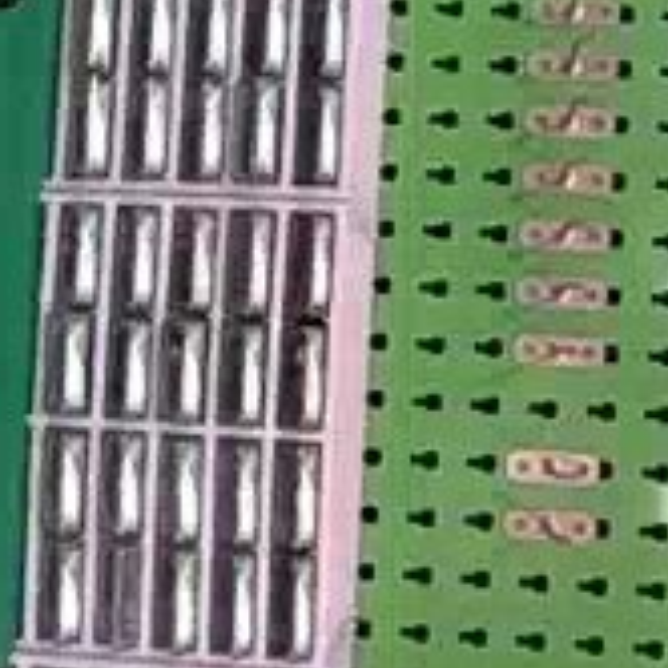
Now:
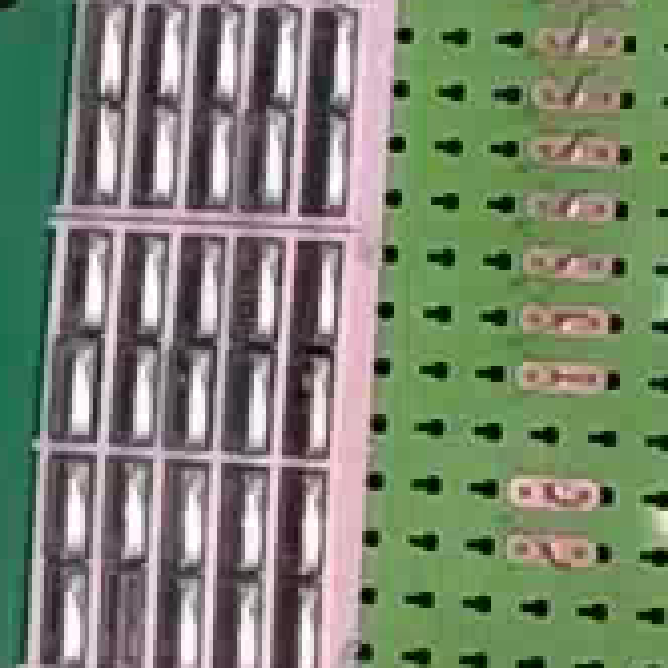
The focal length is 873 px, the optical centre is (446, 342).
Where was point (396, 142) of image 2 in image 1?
[391, 115]
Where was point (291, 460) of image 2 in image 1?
[285, 433]
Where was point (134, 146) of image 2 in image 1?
[125, 118]
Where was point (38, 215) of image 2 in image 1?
[28, 188]
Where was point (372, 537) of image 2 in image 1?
[369, 513]
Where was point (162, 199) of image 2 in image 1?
[154, 171]
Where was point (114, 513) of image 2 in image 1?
[109, 487]
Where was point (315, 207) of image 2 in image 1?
[308, 177]
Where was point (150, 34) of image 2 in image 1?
[140, 4]
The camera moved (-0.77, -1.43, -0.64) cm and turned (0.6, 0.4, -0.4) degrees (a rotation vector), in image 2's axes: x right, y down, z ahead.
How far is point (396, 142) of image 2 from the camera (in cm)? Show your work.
Match in image 1: (391, 115)
Lens distortion: small
Corrected for the turn = (391, 115) rotated by (-0.6, -0.4, 0.4) degrees = (387, 124)
Parallax in y = 124 − 142 = -18 px
Pixels from centre = 124 − 342 = -218 px
Depth = (focal length × move down − pixels from centre × move ahead) / parallax = (873 × (-1.43) − (-218) × (-0.64)) / (-18) = (-1248.39 − 139.52) / (-18) = -1387.91 / (-18) = 77.1 cm
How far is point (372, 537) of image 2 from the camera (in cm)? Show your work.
Match in image 1: (369, 513)
Lens distortion: small
Corrected for the turn = (369, 513) rotated by (-0.6, -0.4, 0.4) degrees = (361, 522)
Parallax in y = 522 − 537 = -15 px
Pixels from centre = 522 − 342 = 180 px
Depth = (focal length × move down − pixels from centre × move ahead) / parallax = (873 × (-1.43) − 180 × (-0.64)) / (-15) = (-1248.39 − (-115.2)) / (-15) = -1133.19 / (-15) = 75.5 cm
